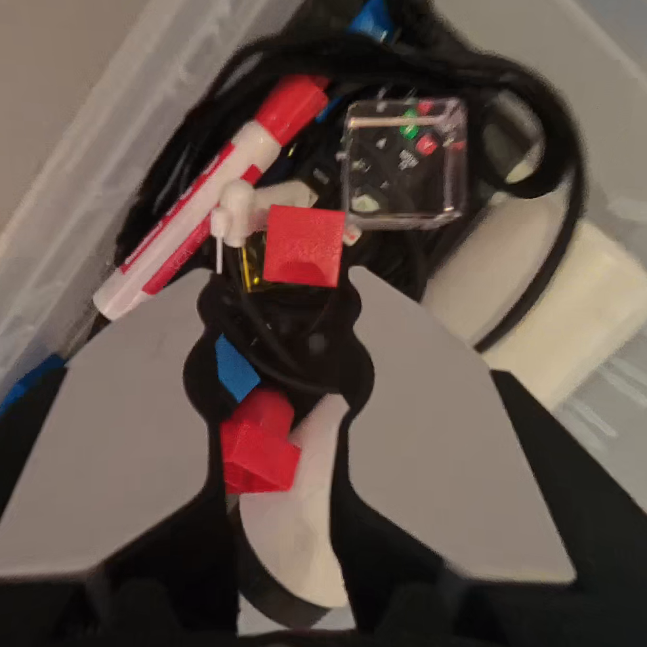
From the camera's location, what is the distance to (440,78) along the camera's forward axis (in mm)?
185

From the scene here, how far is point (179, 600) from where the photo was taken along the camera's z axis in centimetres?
23.8

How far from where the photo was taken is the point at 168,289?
0.112m

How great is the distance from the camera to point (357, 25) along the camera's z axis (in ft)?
0.648
